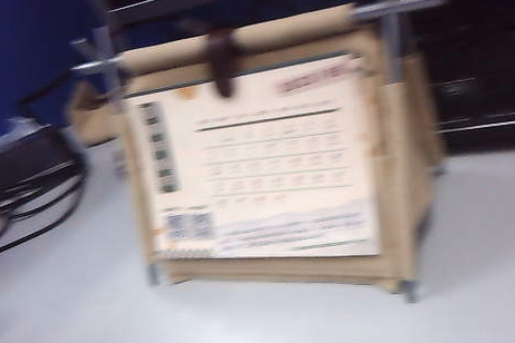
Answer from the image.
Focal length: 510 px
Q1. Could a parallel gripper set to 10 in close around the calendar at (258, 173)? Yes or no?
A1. yes

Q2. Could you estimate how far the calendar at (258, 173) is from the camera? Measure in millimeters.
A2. 311

